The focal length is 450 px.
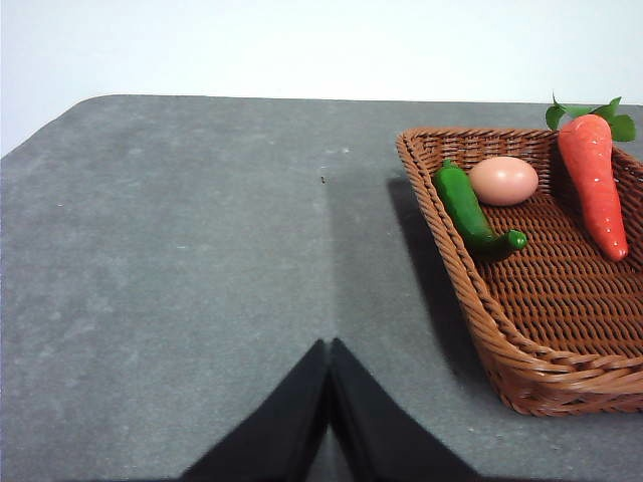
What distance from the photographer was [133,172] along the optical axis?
484mm

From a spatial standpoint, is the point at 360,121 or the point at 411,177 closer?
the point at 411,177

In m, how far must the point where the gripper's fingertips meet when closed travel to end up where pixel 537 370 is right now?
0.115

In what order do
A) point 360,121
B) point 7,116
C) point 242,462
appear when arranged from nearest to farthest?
point 242,462 → point 360,121 → point 7,116

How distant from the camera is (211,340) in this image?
11.34 inches

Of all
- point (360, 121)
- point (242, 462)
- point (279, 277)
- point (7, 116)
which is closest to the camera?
point (242, 462)

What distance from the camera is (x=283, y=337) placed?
292 mm

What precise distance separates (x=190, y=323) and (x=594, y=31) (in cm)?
71.8

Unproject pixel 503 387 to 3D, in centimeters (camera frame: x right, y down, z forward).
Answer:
(9.3, 7.7, 24.3)

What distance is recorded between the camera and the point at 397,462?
0.069 meters

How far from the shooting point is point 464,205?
1.181ft

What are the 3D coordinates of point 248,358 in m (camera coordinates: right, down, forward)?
(-0.049, 0.071, 0.276)

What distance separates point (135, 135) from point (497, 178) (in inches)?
17.05

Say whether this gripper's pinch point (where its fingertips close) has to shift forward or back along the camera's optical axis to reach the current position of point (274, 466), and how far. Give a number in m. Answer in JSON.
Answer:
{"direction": "back", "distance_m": 0.054}

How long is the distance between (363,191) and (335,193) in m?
0.029

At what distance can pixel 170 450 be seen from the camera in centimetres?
22.7

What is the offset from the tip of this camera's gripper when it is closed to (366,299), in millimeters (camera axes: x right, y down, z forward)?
(26, 12, 202)

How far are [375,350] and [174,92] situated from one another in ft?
1.876

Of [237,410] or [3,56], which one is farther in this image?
[3,56]

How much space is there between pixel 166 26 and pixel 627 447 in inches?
27.39

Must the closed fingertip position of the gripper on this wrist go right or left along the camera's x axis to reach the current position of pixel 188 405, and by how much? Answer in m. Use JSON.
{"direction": "left", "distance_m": 0.077}

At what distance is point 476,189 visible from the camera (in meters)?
0.399

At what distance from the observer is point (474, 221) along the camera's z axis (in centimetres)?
34.4

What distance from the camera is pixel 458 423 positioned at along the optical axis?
0.244 metres

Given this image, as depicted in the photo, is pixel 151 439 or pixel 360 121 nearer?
pixel 151 439

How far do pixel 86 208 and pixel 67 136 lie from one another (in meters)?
0.201

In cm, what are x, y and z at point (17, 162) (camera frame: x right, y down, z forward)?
(-33.7, -8.6, 49.5)
